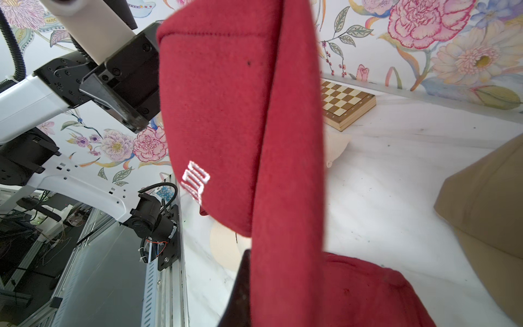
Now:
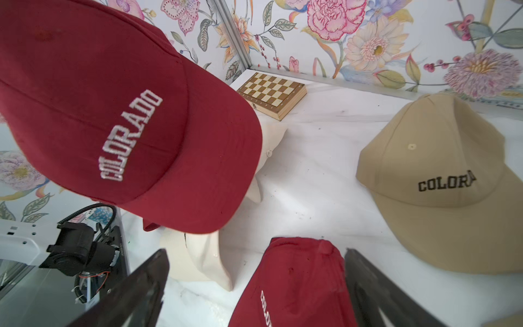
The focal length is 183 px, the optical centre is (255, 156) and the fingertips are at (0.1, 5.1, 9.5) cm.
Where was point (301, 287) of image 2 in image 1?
[358, 313]
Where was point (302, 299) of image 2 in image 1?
[360, 325]
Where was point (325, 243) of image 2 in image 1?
[394, 273]
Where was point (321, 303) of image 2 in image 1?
out of view
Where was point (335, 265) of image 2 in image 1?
[407, 300]
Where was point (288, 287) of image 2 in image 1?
[341, 308]
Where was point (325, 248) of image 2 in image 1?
[394, 279]
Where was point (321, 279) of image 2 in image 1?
[387, 311]
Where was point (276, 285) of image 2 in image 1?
[327, 302]
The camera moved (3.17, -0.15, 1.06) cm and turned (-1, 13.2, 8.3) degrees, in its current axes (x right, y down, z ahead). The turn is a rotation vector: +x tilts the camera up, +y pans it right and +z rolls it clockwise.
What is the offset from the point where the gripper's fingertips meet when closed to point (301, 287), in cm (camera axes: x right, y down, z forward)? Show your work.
Match in image 1: (358, 313)
Lens distortion: small
With the camera's turn undone = (358, 313) rotated by (1, -13.2, -8.3) degrees = (325, 280)
Shift in x = 325 - 301 = 24 px
Pixels from centre = 325 - 255 = 70 px
Depth = (focal length * move right - pixels from centre * move ahead) / shift = (183 * 3.17 - 70 * 1.06) / 24 = (580.11 - 74.2) / 24 = 505.91 / 24 = 21.1 cm
Right of the camera ≈ 5.3 cm
Down from the camera ≈ 14.1 cm
From the fingertips = (right, down, depth) - fingertips = (5.3, 14.1, 21.1) - (0.1, 5.1, 9.5) = (5.2, 9.0, 11.6) cm
Between the fingers? no
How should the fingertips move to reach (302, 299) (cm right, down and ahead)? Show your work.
Match in image 1: (360, 325)
Lens distortion: small
With the camera's turn undone = (360, 325) rotated by (1, -13.2, -8.3) degrees = (328, 290)
Shift in x = 328 - 302 = 26 px
Pixels from centre = 328 - 255 = 73 px
Depth = (focal length * move right - pixels from centre * move ahead) / shift = (183 * 3.17 - 73 * 1.06) / 26 = (580.11 - 77.38) / 26 = 502.73 / 26 = 19.3 cm
Right of the camera ≈ 5.0 cm
Down from the camera ≈ 14.1 cm
From the fingertips = (right, down, depth) - fingertips = (5.0, 14.1, 19.3) - (0.1, 5.1, 9.5) = (4.9, 9.0, 9.8) cm
Between the fingers? no
